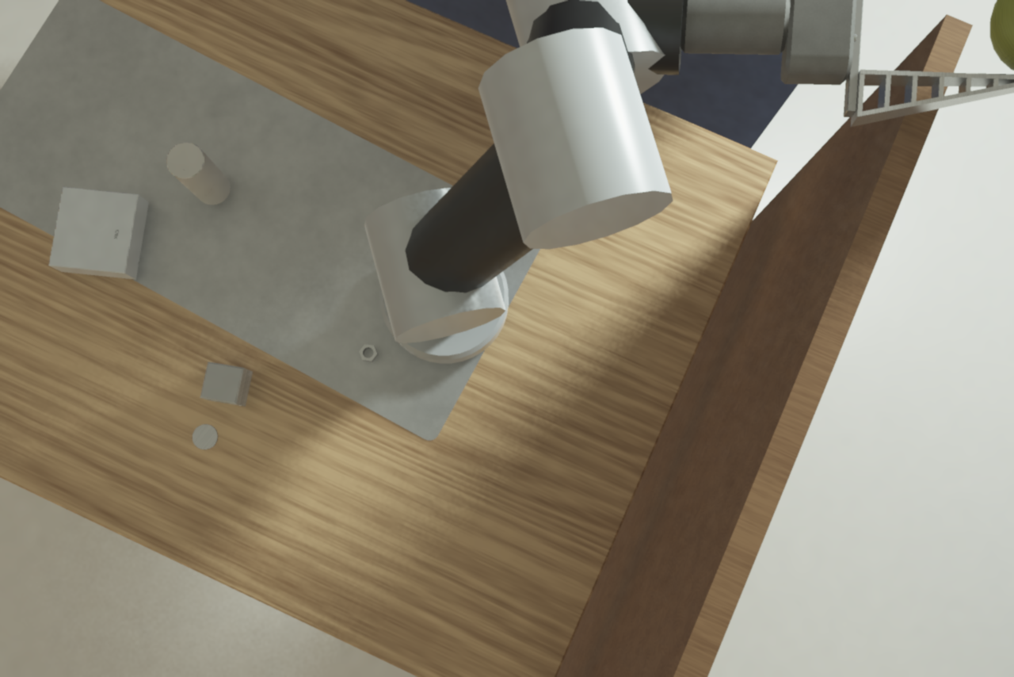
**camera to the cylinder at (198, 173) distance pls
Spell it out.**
Nine hundred millimetres

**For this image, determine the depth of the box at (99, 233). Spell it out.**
Nine hundred fifty millimetres

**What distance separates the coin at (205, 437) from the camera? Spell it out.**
Nine hundred forty-nine millimetres

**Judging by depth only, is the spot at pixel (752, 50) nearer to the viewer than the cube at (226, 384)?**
Yes

